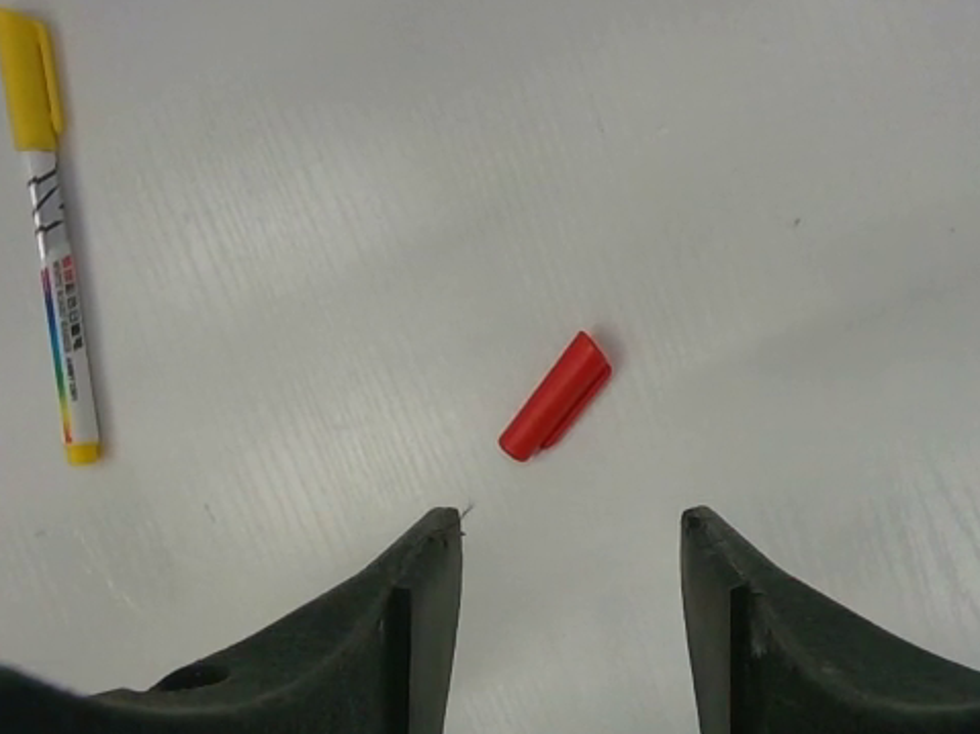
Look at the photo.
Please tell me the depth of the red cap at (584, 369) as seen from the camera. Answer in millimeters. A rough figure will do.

227

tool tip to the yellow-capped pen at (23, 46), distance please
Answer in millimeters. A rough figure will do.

234

